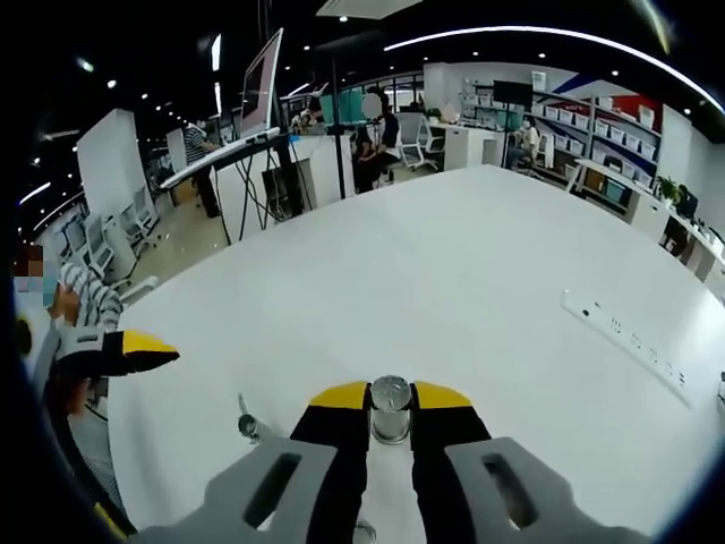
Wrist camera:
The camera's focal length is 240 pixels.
The camera is separated from the spot at pixel column 389, row 406 by ninety-five millimetres.
The distance between the lens and the spot at pixel column 446, row 340 is two hundred thirteen millimetres.
The spot at pixel column 460, row 319 lies at a distance from the spot at pixel column 389, row 406 of about one hundred sixty millimetres.
A string stretched from the spot at pixel column 446, row 340 to the spot at pixel column 171, row 269 would measure two thousand five hundred twenty millimetres.
The front-to-back separation from the spot at pixel column 235, row 389 back to the spot at pixel column 403, row 137 is one thousand eight hundred fifty-five millimetres.
Judging by eye, the spot at pixel column 460, row 319 is two hundred thirty-two millimetres from the camera.
Depth comparison of the spot at pixel column 394, row 306 and the spot at pixel column 171, row 269: the farther is the spot at pixel column 171, row 269.
The real-world distance between the spot at pixel column 394, row 306 and the spot at pixel column 403, row 137 is approximately two thousand two hundred sixty-four millimetres.
